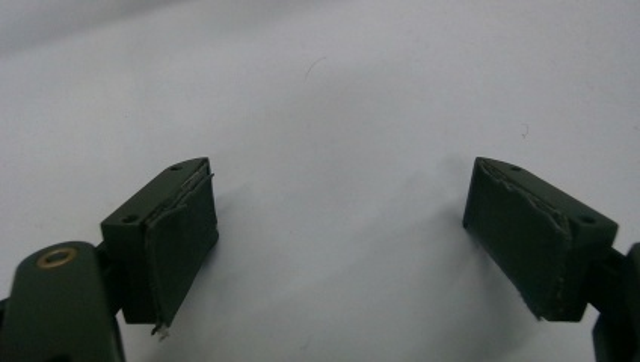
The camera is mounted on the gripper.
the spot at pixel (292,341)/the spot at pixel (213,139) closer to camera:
The spot at pixel (292,341)
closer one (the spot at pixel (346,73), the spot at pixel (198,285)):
The spot at pixel (198,285)
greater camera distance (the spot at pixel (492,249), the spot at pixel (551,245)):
The spot at pixel (492,249)
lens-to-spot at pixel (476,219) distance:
0.095 m
